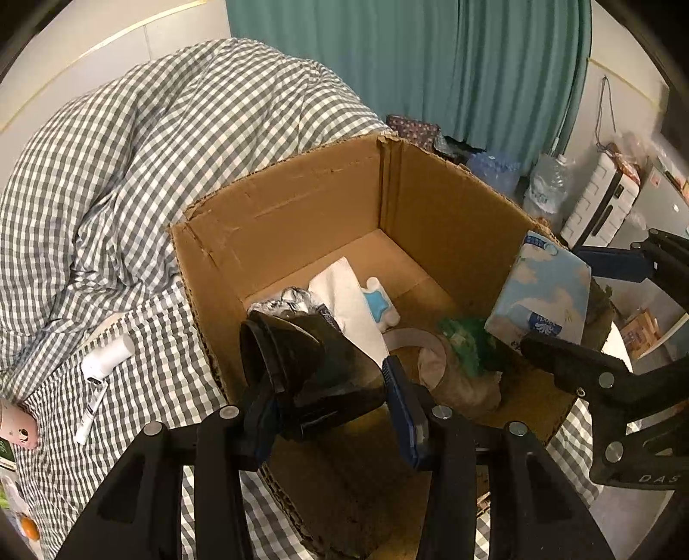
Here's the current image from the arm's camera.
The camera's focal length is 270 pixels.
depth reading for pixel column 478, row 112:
1.426 meters
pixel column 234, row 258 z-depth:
0.259 meters
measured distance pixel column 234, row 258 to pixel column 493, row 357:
0.269 meters
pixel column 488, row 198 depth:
0.176 meters
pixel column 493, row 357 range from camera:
0.202 meters
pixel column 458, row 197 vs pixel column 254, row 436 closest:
Pixel column 254, row 436
